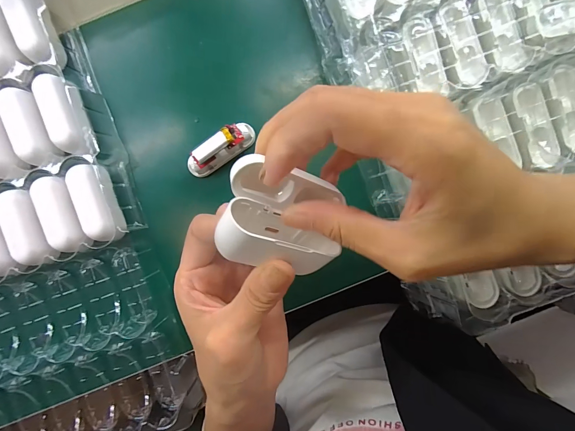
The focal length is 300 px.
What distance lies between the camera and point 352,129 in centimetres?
10.7

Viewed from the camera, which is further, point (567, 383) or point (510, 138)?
point (567, 383)

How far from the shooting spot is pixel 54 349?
0.835 feet

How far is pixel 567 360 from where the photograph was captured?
2.407ft

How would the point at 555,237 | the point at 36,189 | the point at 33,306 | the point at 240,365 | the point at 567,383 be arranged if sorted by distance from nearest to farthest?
the point at 555,237
the point at 240,365
the point at 36,189
the point at 33,306
the point at 567,383

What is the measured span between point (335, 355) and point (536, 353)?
0.768m

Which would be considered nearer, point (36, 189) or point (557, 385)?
point (36, 189)

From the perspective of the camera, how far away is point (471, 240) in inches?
4.83

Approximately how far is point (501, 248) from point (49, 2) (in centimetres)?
37.0

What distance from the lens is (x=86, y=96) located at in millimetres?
252

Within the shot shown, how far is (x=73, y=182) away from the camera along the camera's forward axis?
9.14 inches

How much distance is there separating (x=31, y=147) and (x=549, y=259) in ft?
1.100

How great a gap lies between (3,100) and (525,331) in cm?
117.3

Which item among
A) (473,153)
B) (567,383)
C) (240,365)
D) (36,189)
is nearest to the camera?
(473,153)

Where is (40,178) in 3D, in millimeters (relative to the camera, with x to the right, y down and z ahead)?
(-194, -29, 233)

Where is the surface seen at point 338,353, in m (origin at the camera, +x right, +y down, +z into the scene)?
(0.056, 0.152, 0.338)

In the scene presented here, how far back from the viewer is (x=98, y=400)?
0.263 metres

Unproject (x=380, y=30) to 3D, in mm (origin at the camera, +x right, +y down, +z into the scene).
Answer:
(67, -134, 222)

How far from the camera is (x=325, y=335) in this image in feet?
1.202

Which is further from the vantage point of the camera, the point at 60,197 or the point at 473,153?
the point at 60,197

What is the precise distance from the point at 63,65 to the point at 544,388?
102.4 centimetres

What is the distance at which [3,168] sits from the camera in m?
0.234
